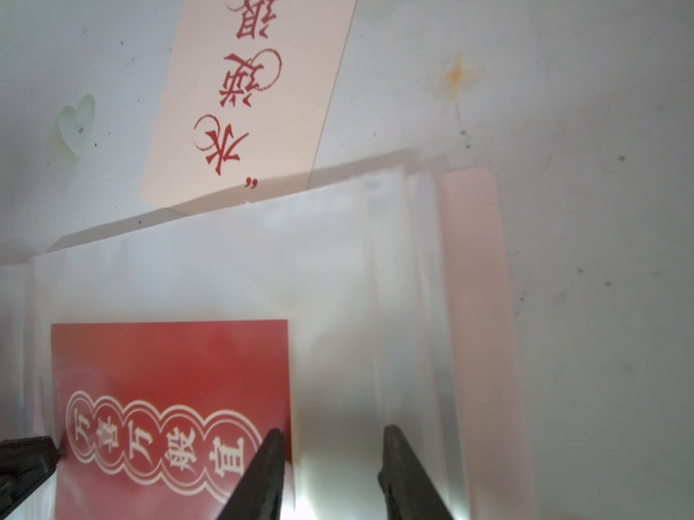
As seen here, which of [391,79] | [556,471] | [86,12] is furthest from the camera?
[86,12]

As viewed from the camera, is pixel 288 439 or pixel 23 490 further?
pixel 23 490

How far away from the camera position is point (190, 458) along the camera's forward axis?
115 mm

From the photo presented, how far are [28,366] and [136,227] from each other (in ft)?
0.352

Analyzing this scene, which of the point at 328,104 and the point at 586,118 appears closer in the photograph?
the point at 586,118

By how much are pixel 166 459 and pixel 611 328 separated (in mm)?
167

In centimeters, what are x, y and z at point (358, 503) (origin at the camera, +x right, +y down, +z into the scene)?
(0.4, 8.1, 10.3)

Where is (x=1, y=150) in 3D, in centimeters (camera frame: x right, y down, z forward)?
(-23.7, -7.0, 19.3)

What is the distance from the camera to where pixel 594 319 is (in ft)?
0.300

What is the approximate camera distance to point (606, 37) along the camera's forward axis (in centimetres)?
9.8

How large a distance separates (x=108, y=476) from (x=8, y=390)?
106mm

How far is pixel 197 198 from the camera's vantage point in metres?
0.139

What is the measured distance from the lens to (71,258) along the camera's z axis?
155mm

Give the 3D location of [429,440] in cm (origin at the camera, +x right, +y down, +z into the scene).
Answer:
(2.8, 5.7, 10.0)

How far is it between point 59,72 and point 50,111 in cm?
2.3

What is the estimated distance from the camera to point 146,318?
0.135 m

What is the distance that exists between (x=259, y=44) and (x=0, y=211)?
209 millimetres

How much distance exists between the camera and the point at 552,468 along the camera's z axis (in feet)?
0.298

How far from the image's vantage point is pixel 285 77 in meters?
0.130

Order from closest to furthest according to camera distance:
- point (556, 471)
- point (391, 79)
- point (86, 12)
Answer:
point (556, 471) → point (391, 79) → point (86, 12)

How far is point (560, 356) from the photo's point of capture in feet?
0.305

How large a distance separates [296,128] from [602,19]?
105 mm

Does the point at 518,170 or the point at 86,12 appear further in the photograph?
the point at 86,12
